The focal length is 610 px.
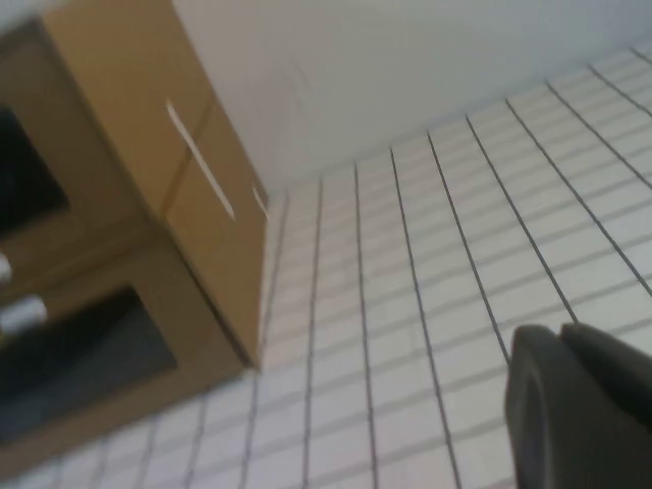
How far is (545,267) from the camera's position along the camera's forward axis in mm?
443

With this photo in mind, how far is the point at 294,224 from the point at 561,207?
0.303 m

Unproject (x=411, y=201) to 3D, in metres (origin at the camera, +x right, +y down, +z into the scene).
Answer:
(0.094, -0.051, 0.619)

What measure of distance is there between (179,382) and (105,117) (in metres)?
0.221

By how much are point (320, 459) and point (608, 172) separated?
12.80 inches

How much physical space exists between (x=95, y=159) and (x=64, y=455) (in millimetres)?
285

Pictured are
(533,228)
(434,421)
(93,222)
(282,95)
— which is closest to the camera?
(434,421)

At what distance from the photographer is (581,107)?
62.0cm

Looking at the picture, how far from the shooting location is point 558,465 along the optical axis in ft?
0.208

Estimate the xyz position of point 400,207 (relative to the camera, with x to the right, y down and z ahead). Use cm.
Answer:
(8.3, -4.4, 61.8)

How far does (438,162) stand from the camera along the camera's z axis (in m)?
0.665

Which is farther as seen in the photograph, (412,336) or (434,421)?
(412,336)

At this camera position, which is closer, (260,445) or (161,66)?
(260,445)

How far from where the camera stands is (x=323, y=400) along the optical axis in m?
0.437

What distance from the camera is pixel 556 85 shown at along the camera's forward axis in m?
0.690

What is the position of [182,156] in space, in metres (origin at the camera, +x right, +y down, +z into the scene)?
(-0.115, -0.081, 0.526)

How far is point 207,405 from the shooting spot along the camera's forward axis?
1.640ft

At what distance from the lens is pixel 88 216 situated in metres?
0.429

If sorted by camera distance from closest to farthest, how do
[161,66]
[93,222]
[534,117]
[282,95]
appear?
[93,222] < [161,66] < [534,117] < [282,95]

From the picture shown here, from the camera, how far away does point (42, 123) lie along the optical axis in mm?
396

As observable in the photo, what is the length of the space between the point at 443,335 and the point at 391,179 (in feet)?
0.935

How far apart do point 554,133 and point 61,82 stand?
0.441 metres

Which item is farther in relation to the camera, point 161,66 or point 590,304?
point 161,66
